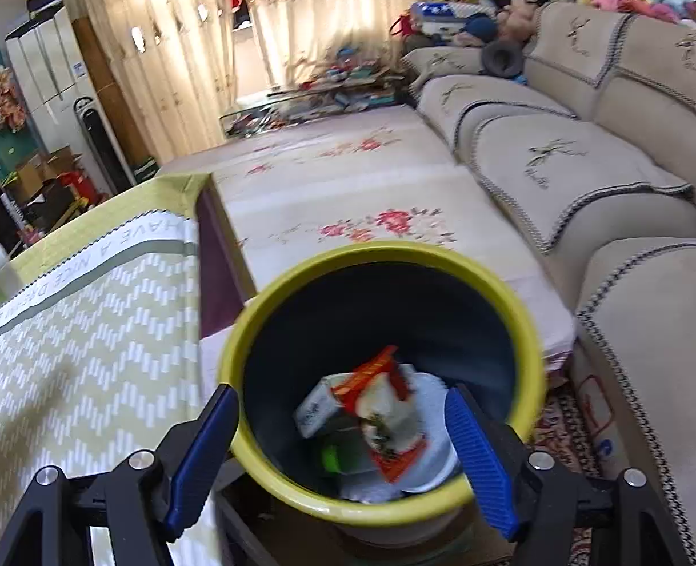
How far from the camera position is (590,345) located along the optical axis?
0.633 meters

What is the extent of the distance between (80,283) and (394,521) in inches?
14.02

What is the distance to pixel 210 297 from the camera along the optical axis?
0.582m

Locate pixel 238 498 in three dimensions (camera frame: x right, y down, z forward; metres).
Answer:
(-0.251, 0.492, 0.671)

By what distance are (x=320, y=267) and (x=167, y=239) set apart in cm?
15.5

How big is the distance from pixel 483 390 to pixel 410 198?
105.6cm

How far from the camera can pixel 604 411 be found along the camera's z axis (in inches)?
23.89

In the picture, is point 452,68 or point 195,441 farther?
point 452,68

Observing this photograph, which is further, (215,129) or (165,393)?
(215,129)

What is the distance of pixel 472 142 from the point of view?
1.167m

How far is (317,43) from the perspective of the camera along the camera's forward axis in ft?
7.229

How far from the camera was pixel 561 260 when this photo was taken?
735 mm

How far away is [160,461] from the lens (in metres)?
0.066

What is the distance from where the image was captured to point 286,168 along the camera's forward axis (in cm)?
166.8

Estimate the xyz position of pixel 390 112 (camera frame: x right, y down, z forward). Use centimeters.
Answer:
(27.0, -109.0, 205.0)

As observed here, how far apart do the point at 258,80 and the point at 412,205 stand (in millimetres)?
1989

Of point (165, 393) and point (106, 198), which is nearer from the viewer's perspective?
point (165, 393)

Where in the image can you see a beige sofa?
(659, 294)
